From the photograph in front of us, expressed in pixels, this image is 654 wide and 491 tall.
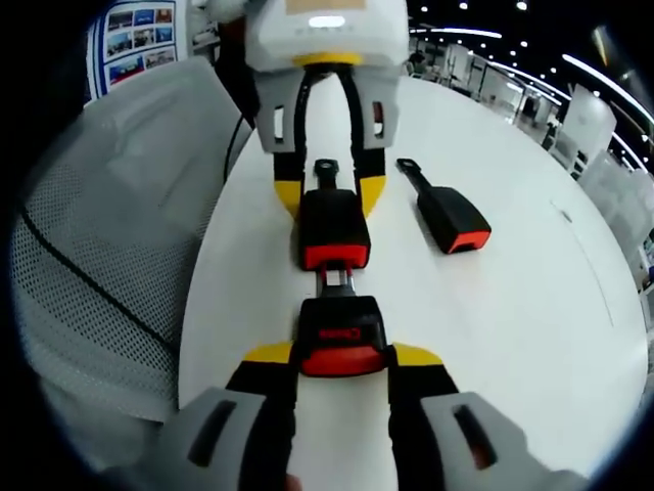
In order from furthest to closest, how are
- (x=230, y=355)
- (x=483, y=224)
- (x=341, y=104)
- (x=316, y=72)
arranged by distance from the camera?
(x=341, y=104) > (x=483, y=224) > (x=230, y=355) > (x=316, y=72)

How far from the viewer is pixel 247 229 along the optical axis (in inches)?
7.43

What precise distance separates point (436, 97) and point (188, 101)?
895mm

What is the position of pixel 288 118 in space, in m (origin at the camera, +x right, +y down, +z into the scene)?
(-0.029, -0.085, 0.119)

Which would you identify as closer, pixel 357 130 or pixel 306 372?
pixel 306 372

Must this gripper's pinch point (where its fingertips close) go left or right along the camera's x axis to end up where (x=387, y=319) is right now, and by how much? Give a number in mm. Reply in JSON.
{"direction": "right", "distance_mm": 34}

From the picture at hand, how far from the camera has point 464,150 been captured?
0.323 metres

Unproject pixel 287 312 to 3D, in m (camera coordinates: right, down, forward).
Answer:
(-0.032, 0.044, 0.144)

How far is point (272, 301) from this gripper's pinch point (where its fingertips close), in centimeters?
5.9

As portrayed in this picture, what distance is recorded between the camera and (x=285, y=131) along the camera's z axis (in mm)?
126

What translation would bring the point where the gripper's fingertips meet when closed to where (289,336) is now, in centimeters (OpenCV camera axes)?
(-3.3, -0.5, 0.8)

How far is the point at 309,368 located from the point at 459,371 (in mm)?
105

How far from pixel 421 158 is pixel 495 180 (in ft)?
0.453

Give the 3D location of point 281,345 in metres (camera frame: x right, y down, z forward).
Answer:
(-0.026, 0.047, 0.097)

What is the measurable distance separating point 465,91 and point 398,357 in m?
5.848

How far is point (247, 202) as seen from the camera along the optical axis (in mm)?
211

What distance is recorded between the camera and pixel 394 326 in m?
0.139

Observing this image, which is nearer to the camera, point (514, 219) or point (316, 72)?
point (316, 72)

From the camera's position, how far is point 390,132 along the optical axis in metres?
0.131

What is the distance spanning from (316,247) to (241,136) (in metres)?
0.302

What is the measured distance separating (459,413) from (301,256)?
133 millimetres

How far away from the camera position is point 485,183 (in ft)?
0.851

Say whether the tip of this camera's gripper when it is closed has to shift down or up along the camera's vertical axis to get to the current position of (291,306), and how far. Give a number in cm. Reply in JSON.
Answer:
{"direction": "up", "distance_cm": 2.2}

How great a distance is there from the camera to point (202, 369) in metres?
0.113

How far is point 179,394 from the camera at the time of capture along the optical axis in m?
0.098

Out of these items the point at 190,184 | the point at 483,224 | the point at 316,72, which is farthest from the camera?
the point at 190,184

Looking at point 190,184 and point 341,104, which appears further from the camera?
point 341,104
